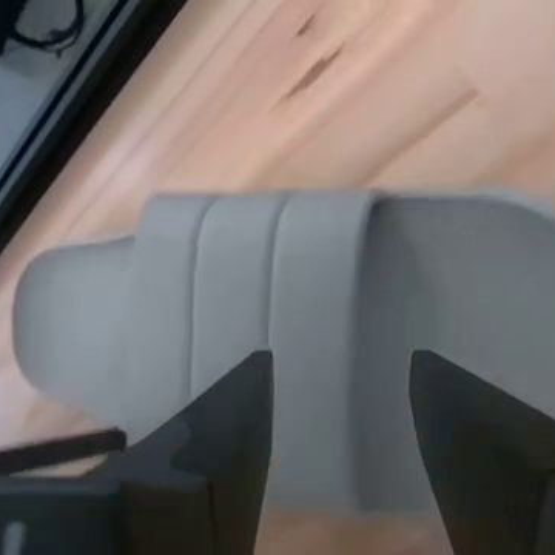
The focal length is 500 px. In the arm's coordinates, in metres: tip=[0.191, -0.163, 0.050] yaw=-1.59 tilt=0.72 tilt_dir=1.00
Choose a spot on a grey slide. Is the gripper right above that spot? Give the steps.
Grey slide: pixel (321, 347)
Spot straight below the gripper: (444, 339)
Error right in the image ~ -0.021 m
Error up in the image ~ 0.001 m
Image right, in the arm's axes = (cos(yaw), sin(yaw)) = (cos(-1.59), sin(-1.59)) = (-0.019, -1.000)
Image up, in the arm's axes = (-sin(yaw), cos(yaw)) = (1.000, -0.019)
Move = error right * image right + error up * image up = -0.021 * (-0.019, -1.000) + 0.001 * (1.000, -0.019) = (0.001, 0.021) m
Goal = tip + move = (0.191, -0.163) + (0.001, 0.021) = (0.192, -0.142) m
Distance to move = sqrt(0.001**2 + 0.021**2) = 0.021 m
Lined up (within 0.02 m)? 0.021 >= 0.02, so no
